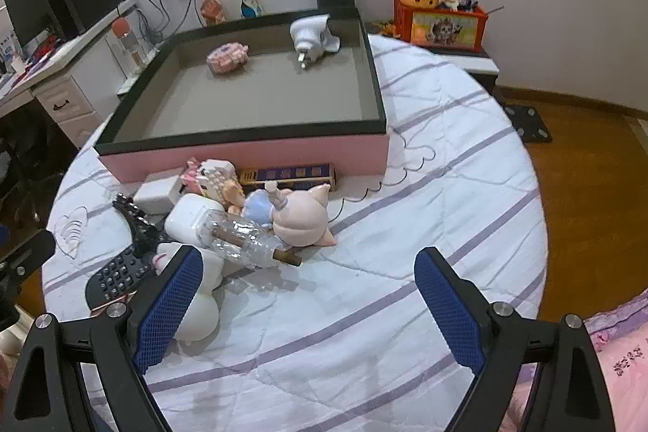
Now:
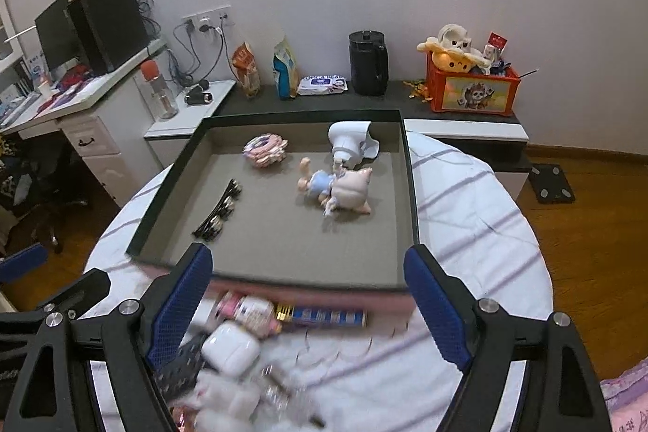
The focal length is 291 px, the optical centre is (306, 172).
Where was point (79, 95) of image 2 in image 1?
[52, 59]
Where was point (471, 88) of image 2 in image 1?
[439, 23]
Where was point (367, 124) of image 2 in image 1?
[326, 17]
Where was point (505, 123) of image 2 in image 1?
[475, 57]
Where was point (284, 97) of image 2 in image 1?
hidden
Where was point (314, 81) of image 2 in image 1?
hidden
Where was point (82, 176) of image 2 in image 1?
[60, 150]
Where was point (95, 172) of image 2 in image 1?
[71, 137]
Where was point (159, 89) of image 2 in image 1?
[130, 45]
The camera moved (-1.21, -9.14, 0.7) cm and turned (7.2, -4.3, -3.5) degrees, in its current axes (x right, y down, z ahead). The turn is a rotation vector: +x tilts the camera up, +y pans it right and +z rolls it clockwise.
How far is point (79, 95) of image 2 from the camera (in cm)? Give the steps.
Same point in image 1: (52, 59)
Lens distortion: too large to triangulate
Depth by eye ≈ 83.2 cm
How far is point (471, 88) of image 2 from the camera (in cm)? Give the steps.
Same point in image 1: (439, 23)
Lens distortion: too large to triangulate
Depth by eye ≈ 84.3 cm
